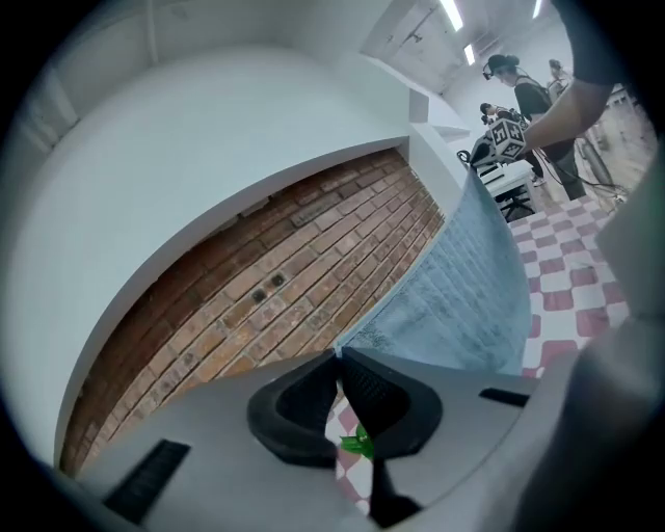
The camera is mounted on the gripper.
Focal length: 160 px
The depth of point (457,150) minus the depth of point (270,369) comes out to 155.5 centimeters.
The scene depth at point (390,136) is 65.0 centimeters.
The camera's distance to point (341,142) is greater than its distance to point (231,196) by 17.4 centimeters.
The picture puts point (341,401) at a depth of 44.3 centimeters.
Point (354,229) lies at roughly 60.9 centimeters from the camera.
